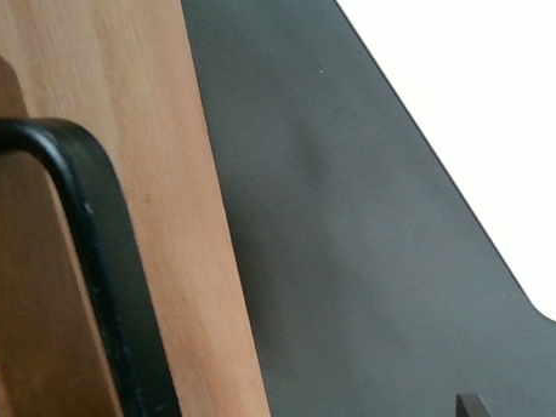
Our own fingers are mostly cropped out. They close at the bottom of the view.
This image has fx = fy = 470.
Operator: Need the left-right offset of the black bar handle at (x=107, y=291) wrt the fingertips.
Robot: Left by 4.3 cm.
